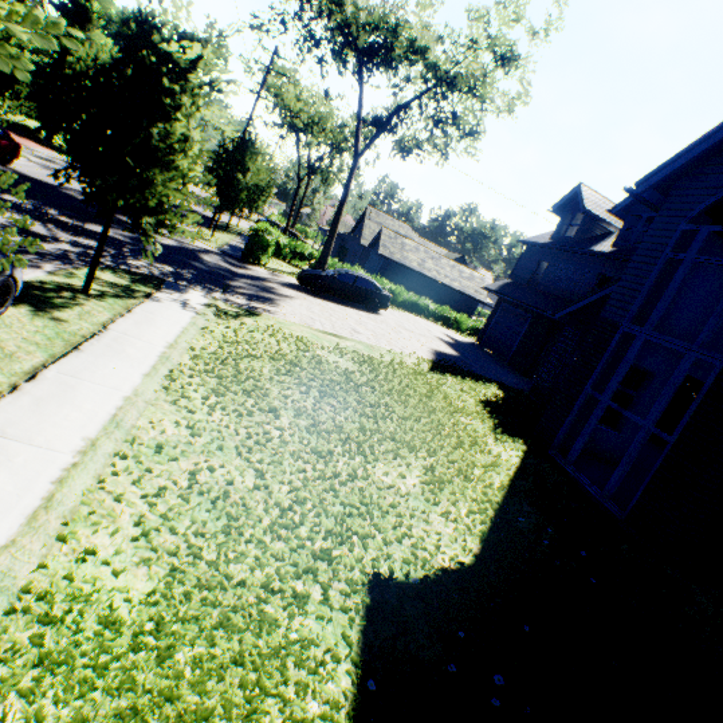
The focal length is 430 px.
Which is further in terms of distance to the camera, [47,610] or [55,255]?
[55,255]

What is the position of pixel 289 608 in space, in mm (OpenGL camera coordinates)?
(-722, -2474, -4511)

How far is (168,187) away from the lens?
29.4ft

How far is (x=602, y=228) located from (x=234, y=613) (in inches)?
983

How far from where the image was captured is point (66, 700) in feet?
10.4

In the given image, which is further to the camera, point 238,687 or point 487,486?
point 487,486

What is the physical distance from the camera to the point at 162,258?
16.1 meters

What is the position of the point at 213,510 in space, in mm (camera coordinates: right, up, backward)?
(-1799, -1809, -5444)

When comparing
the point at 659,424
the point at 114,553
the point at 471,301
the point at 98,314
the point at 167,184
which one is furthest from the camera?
the point at 471,301

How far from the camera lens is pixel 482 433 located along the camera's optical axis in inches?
429

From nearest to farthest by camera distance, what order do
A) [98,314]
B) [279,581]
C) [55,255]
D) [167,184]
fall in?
[279,581] < [98,314] < [167,184] < [55,255]

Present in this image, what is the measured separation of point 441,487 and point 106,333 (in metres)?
6.90

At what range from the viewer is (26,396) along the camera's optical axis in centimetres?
576

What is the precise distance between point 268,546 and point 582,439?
7.77m

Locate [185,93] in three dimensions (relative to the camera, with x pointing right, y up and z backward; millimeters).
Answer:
(-3549, 5443, -8502)

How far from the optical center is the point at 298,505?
6.12m

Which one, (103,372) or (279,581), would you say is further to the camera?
(103,372)

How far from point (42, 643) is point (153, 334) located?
6749 millimetres

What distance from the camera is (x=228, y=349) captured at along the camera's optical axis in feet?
34.4

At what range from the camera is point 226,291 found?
15698 mm

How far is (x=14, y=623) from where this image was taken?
11.5ft

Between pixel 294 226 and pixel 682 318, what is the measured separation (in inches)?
2361

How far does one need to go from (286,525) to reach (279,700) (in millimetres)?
2047
